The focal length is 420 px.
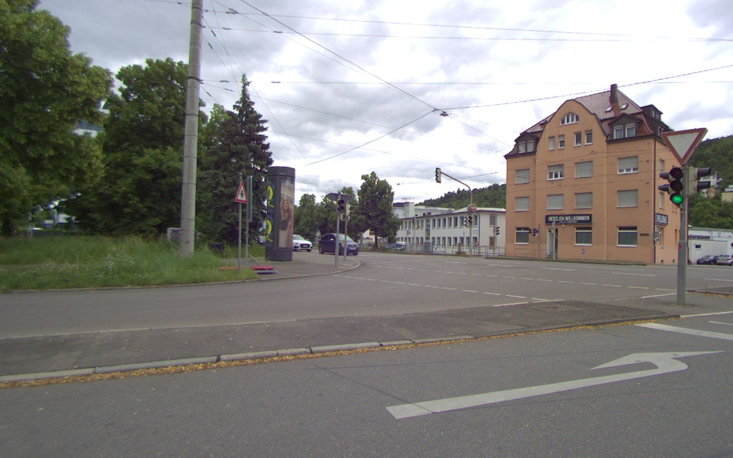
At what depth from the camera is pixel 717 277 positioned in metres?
13.6

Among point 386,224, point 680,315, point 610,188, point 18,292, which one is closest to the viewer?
point 680,315

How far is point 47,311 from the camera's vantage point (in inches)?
310

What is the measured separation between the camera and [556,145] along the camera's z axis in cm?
4585

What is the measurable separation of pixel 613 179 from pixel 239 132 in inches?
1413

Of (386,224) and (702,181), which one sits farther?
(386,224)

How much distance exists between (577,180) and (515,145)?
8730 millimetres

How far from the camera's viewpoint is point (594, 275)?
47.0 feet

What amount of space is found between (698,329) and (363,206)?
6716 centimetres

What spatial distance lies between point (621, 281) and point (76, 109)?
19038 millimetres

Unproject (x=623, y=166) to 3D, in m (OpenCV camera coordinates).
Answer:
(25.91, -6.04, 41.64)

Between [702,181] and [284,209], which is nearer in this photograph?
[702,181]

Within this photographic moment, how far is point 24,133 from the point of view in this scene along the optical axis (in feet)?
53.6

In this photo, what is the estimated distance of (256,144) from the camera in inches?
1093

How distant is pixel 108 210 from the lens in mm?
32459

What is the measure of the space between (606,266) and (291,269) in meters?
13.9

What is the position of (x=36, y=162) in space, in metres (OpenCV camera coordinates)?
(-11.85, -2.29, 15.36)

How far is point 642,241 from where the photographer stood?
39564mm

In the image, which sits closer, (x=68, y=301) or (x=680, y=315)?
(x=680, y=315)

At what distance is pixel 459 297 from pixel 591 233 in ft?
129

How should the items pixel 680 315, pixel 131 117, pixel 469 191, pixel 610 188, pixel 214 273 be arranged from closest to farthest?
pixel 680 315 → pixel 214 273 → pixel 469 191 → pixel 131 117 → pixel 610 188

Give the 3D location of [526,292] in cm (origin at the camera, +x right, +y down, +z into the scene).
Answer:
(407, 154, 1057)

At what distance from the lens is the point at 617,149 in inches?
1630
